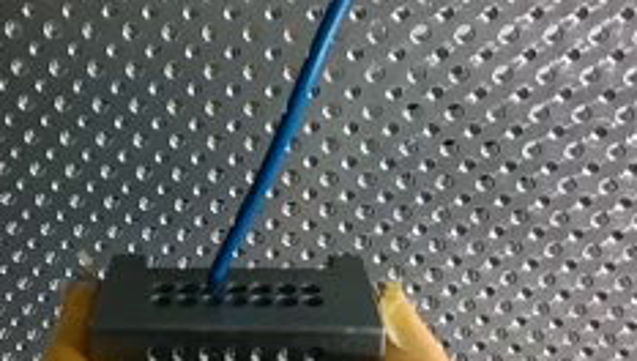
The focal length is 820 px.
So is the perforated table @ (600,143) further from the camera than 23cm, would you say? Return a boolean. True
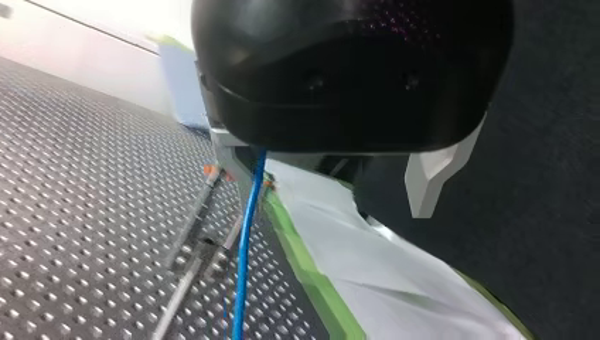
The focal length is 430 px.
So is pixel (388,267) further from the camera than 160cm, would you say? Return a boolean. False
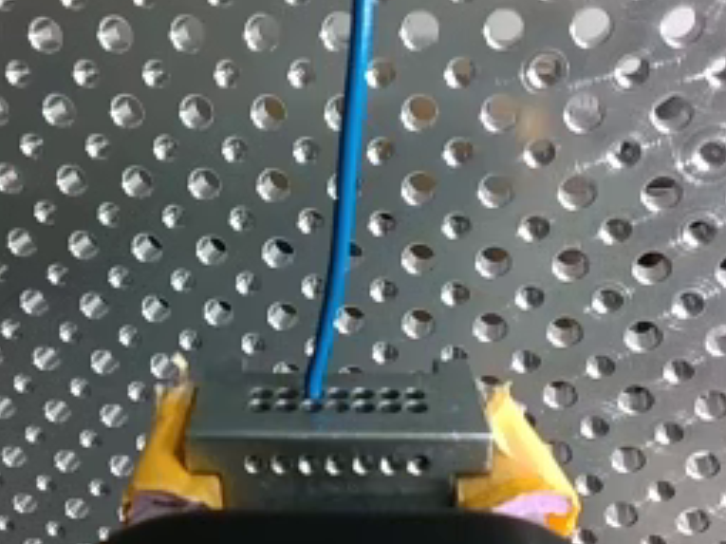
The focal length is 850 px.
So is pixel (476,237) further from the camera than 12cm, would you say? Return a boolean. True
